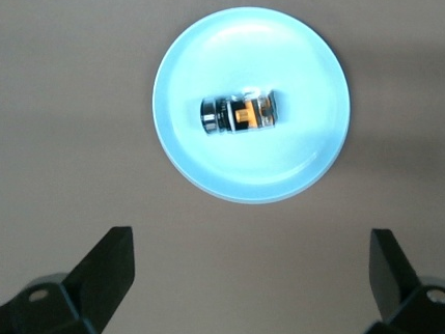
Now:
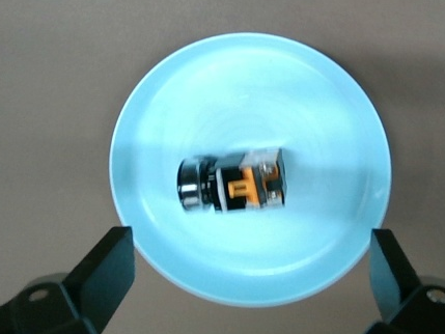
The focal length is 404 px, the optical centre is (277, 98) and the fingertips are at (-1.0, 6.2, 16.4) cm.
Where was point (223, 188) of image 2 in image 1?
[232, 115]
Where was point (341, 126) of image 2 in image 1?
[316, 75]
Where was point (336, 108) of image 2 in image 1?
[313, 62]
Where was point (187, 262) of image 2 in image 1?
[209, 173]
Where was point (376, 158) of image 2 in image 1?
[340, 98]
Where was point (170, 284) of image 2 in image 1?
[197, 189]
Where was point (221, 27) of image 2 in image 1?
[228, 4]
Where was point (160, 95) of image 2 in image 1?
[186, 55]
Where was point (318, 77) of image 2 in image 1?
[299, 39]
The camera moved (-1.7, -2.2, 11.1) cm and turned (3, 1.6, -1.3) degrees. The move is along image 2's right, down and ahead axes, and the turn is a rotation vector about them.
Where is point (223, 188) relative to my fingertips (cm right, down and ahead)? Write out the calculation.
Same point in image 1: (232, 115)
Lens distortion: small
Without the rotation = (232, 115) rotated by (-3, -1.6, 1.3) degrees = (220, 135)
Shift in y = 135 - 188 = -53 px
Pixels from centre = 135 - 98 = 37 px
Depth = (focal length · move down - pixels from centre · move ahead) / shift = (404 · (-2.2) - 37 · 11.1) / (-53) = (-888.8 - 410.7) / (-53) = -1299.5 / (-53) = 24.5 cm
Right of the camera = (x - centre x) · depth / focal length = (223 - 277) · 24.5 / 404 = -3.3 cm
Down from the camera = (y - centre y) · depth / focal length = (188 - 98) · 24.5 / 404 = 5.5 cm
Offset = (right, down, depth) - fingertips = (-3.3, 5.5, 24.5) - (-1.0, 6.2, 16.4) = (-2.3, -0.7, 8.1) cm
Between the fingers? no
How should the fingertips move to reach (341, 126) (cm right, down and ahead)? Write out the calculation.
Same point in image 1: (316, 75)
Lens distortion: small
Without the rotation = (316, 75) rotated by (-3, -1.6, 1.3) degrees = (305, 97)
Shift in x = 305 - 341 = -36 px
Pixels from centre = 305 - 277 = 28 px
Depth = (focal length · move right - pixels from centre · move ahead) / shift = (404 · (-1.7) - 28 · 11.1) / (-36) = (-686.8 - 310.8) / (-36) = -997.6 / (-36) = 27.7 cm
Right of the camera = (x - centre x) · depth / focal length = (341 - 277) · 27.7 / 404 = 4.4 cm
Down from the camera = (y - centre y) · depth / focal length = (126 - 98) · 27.7 / 404 = 1.9 cm
Offset = (right, down, depth) - fingertips = (4.4, 1.9, 27.7) - (-1.0, 6.2, 16.4) = (5.4, -4.3, 11.3) cm
Between the fingers? no
